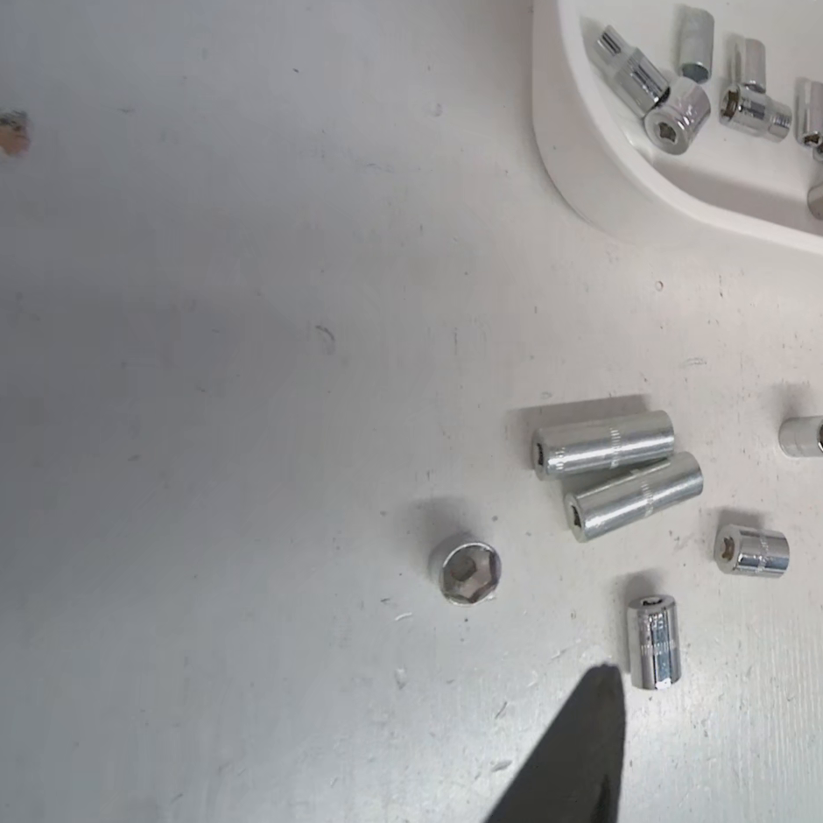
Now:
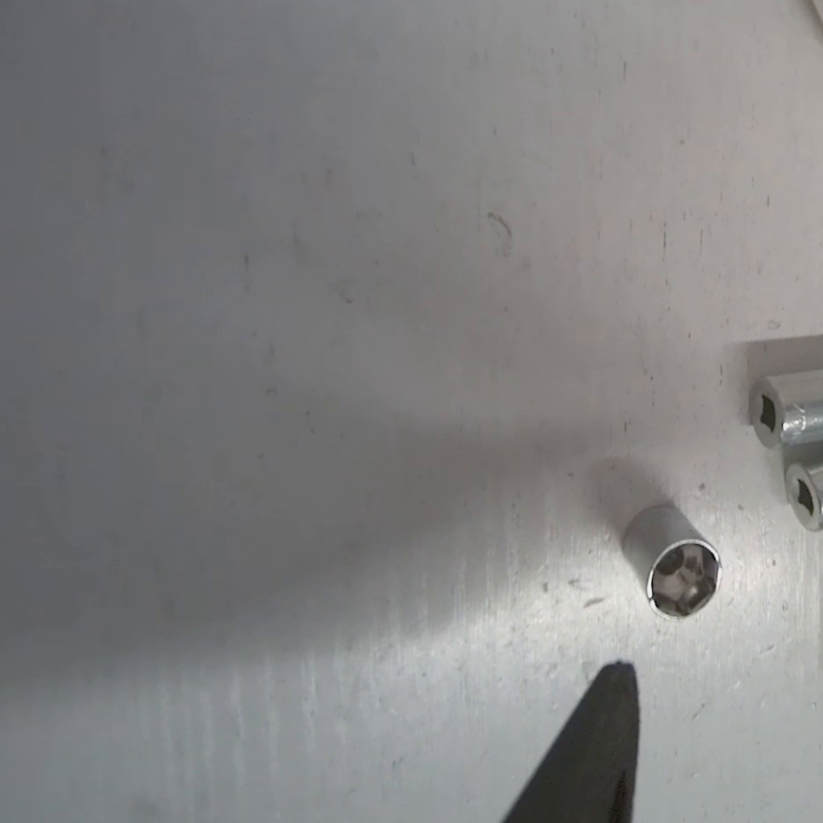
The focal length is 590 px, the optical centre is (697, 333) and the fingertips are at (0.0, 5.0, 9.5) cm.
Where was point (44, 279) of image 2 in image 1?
out of view
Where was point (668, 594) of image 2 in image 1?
[463, 594]
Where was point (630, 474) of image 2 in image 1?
[433, 512]
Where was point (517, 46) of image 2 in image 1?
[340, 218]
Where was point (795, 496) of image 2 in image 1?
[572, 521]
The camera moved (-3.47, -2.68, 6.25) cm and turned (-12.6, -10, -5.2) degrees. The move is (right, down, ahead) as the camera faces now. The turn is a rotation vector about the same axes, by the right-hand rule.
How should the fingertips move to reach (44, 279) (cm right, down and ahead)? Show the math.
Same point in image 1: out of view, so can't triangulate
Depth ~ 9.2 cm
Right of the camera = (x - centre x) * depth / focal length = (44 - 697) * 9.2 / 590 = -10.2 cm
Down from the camera = (y - centre y) * depth / focal length = (279 - 333) * 9.2 / 590 = -0.8 cm
From the fingertips = (right, down, depth) - fingertips = (-10.2, -0.8, 9.2) - (0.0, 5.0, 9.5) = (-10.2, -5.8, -0.3) cm
Between the fingers? no
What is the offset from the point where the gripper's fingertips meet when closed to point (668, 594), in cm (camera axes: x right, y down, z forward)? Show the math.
Same point in image 1: (463, 594)
Lens distortion: small
Without the rotation = (463, 594) rotated by (12.6, 10, 5.2) degrees = (572, 426)
Disparity in y = 426 - 594 = -168 px
Pixels from centre = 426 - 333 = 93 px
Depth = (focal length * move down - pixels from centre * move ahead) / disparity = (590 * (-2.68) - 93 * 6.25) / (-168) = (-1581.2 - 581.25) / (-168) = -2162.45 / (-168) = 12.9 cm
Right of the camera ~ -0.7 cm
Down from the camera ~ 5.3 cm
From the fingertips = (right, down, depth) - fingertips = (-0.7, 5.3, 12.9) - (0.0, 5.0, 9.5) = (-0.7, 0.3, 3.4) cm
Between the fingers? no
